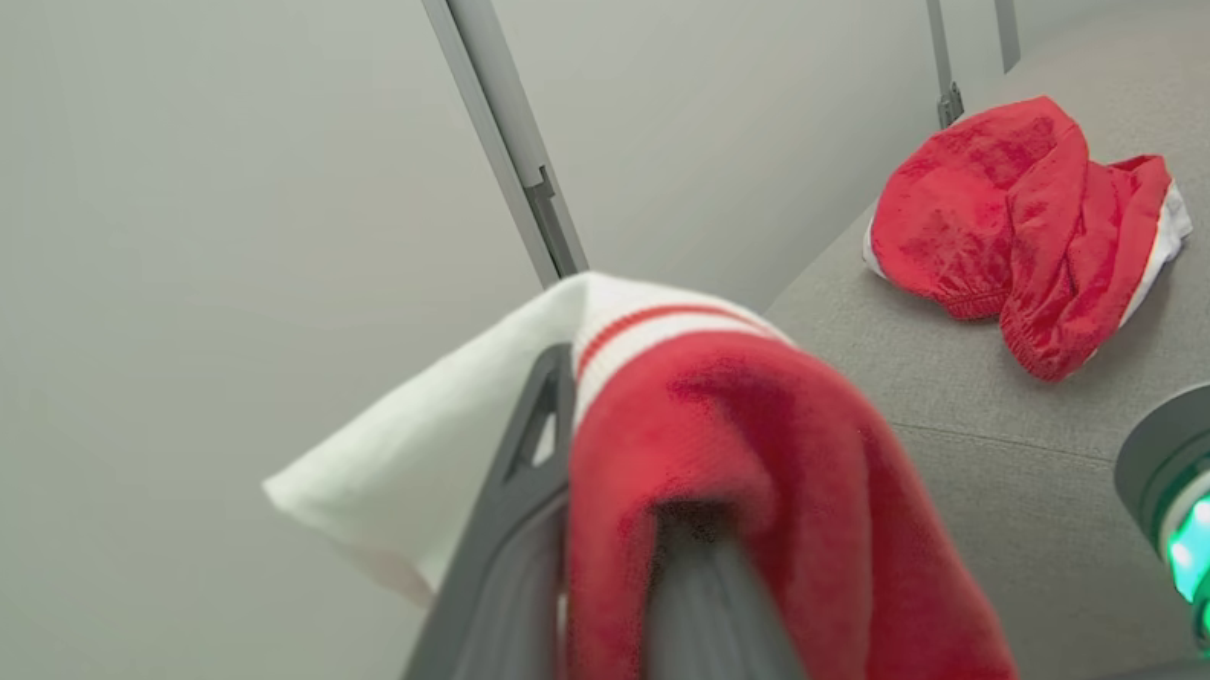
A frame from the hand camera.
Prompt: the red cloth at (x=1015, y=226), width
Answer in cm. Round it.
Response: approx. 14 cm

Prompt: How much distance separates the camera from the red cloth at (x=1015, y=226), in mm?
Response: approx. 466 mm

